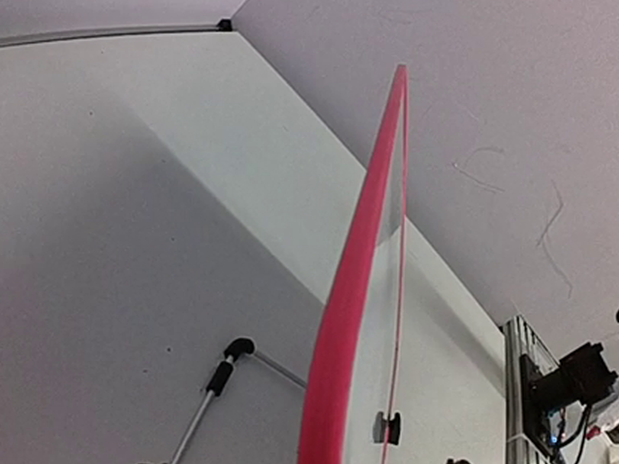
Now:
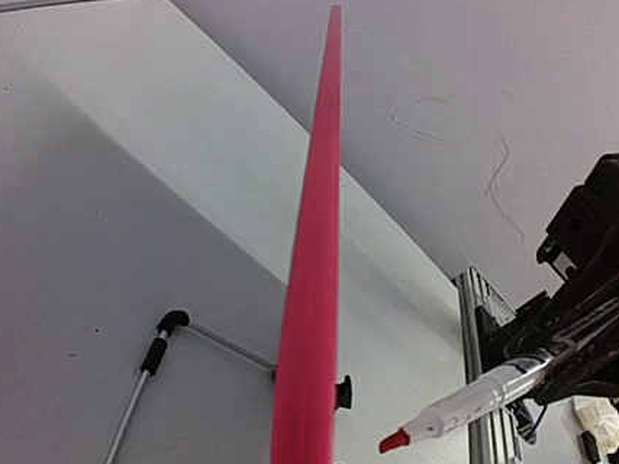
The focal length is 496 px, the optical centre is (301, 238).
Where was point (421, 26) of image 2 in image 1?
[484, 77]
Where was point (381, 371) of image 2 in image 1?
[427, 410]
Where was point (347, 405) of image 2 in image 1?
[395, 441]
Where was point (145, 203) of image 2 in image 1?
[217, 234]
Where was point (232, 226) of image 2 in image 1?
[297, 262]
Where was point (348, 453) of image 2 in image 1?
out of view
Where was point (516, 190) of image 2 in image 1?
[568, 242]
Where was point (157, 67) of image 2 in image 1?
[231, 102]
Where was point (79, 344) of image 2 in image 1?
[150, 361]
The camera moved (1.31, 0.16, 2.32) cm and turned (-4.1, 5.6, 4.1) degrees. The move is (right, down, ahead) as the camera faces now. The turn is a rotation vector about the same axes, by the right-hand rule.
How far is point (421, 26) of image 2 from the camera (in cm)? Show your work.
Match in image 1: (484, 77)
Lens distortion: too large to triangulate
Estimated depth ≈ 70.2 cm
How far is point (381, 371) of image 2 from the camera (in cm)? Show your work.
Match in image 1: (427, 410)
Lens distortion: too large to triangulate
Estimated depth ≈ 50.2 cm
